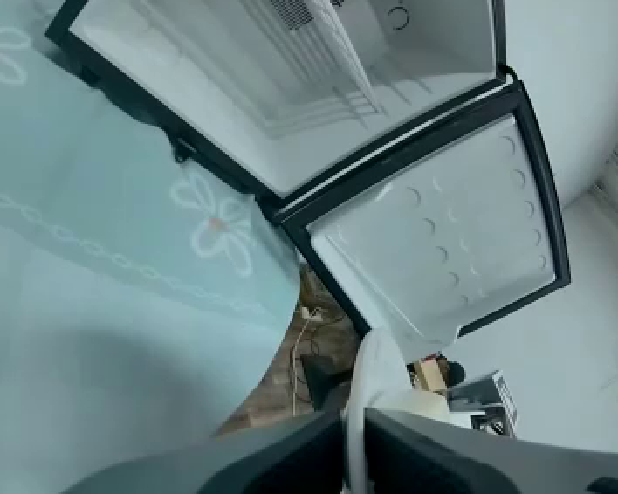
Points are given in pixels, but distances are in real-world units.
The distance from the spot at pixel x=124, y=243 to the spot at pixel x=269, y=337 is 0.190 meters.
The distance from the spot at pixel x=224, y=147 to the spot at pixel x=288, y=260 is 0.205 meters.
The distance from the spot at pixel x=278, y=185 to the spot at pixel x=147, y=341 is 0.317 meters.
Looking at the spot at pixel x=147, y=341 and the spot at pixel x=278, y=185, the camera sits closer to the spot at pixel x=147, y=341.
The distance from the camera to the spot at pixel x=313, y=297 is 1.706 meters.
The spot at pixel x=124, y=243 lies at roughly 0.217 meters from the camera.
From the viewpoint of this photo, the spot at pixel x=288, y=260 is 0.454 meters away.
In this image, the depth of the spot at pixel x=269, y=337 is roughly 0.315 meters.
